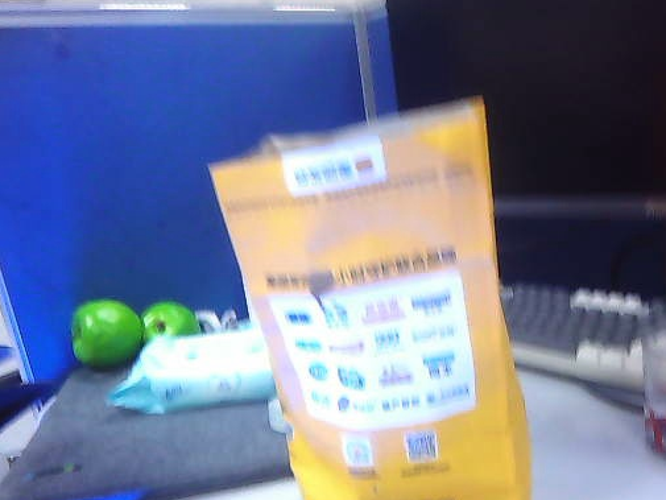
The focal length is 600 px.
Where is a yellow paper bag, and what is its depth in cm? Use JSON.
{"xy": [360, 228], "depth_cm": 32.2}
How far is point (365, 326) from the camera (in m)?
0.343
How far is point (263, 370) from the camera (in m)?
0.629
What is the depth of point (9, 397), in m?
0.438
